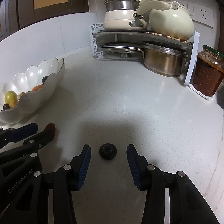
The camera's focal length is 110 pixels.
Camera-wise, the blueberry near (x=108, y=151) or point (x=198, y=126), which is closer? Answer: The blueberry near (x=108, y=151).
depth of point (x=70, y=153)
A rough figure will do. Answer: 13 centimetres, roughly.
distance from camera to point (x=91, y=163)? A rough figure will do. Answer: Close to 12 centimetres.
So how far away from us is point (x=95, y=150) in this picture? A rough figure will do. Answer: About 14 centimetres.
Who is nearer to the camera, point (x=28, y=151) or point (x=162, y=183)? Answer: Point (x=162, y=183).
